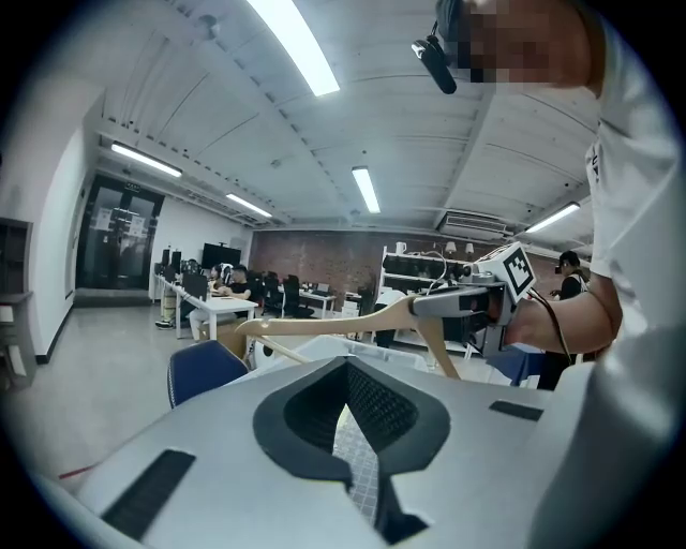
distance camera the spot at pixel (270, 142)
about 168 cm
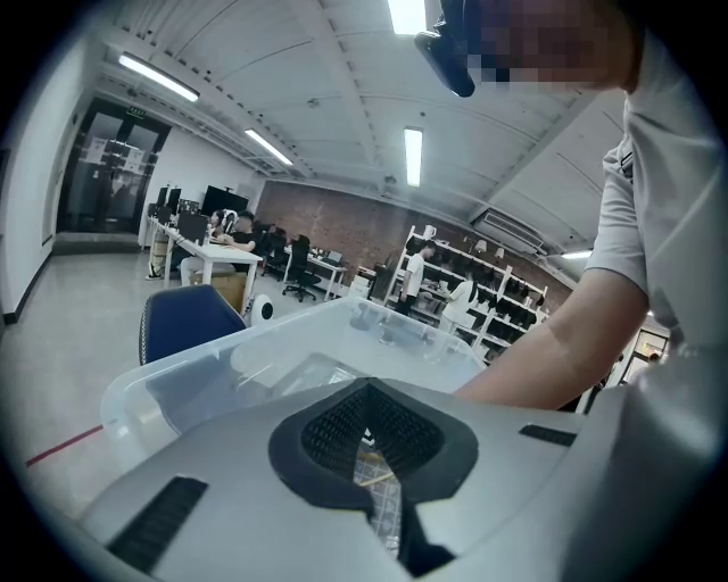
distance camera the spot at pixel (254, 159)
about 326 cm
